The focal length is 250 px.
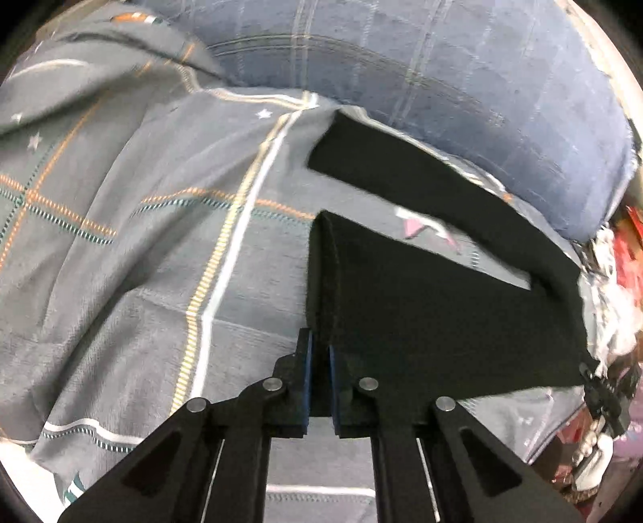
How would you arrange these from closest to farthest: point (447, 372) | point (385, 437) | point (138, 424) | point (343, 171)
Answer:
1. point (385, 437)
2. point (138, 424)
3. point (447, 372)
4. point (343, 171)

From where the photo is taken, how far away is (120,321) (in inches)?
4.75

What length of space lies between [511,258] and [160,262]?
348 mm

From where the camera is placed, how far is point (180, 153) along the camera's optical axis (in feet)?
0.560

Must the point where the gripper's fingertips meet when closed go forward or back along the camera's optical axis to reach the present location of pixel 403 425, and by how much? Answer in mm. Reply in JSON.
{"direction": "back", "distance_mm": 74}

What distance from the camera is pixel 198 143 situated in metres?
0.179

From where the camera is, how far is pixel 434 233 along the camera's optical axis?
0.224m

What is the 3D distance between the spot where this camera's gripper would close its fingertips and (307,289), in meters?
0.039

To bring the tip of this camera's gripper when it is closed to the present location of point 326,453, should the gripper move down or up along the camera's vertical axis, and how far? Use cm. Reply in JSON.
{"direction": "down", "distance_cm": 9.1}

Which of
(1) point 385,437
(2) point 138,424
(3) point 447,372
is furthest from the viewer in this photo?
(3) point 447,372

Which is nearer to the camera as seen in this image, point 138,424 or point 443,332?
point 138,424

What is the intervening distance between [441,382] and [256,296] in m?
0.153

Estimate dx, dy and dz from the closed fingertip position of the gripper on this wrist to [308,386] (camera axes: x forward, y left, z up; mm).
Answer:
(-53, 4, -5)

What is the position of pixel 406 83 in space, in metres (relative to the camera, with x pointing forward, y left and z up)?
(0.250, -0.118, 0.252)

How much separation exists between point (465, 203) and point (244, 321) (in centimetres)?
25.8

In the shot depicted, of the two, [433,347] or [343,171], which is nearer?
[433,347]

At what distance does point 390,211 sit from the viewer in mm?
217

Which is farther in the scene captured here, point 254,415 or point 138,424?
point 138,424

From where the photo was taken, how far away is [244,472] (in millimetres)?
42

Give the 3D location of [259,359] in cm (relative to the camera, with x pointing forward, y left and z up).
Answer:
(14.7, 3.9, -5.6)

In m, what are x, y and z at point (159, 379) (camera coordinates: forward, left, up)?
(0.123, 0.103, -0.070)

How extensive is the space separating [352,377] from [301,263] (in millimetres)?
106

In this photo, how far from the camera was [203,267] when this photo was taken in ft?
0.502

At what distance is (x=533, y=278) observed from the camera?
23.8 centimetres

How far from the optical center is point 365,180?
0.713ft

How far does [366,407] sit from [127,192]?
216 mm

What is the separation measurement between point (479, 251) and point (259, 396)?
0.260 meters
